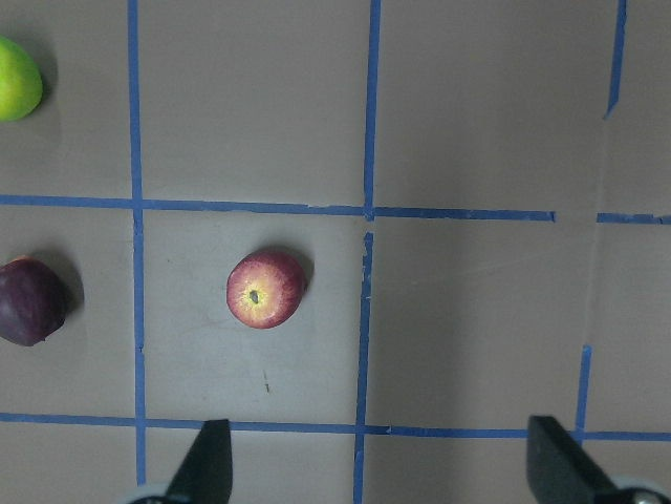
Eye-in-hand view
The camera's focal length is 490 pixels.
Question: What distance is the purple apple at (30,302) from the camera at?
Answer: Roughly 460 millimetres.

Question: how wide would u say the red apple at (267,289) is
Answer: It's about 83 millimetres across.

Question: How far from the camera would you say the green apple at (16,79) is?
Answer: That's 431 millimetres.

Question: How far is the red apple at (267,289) from where the picture was taken?
Answer: Approximately 451 millimetres.

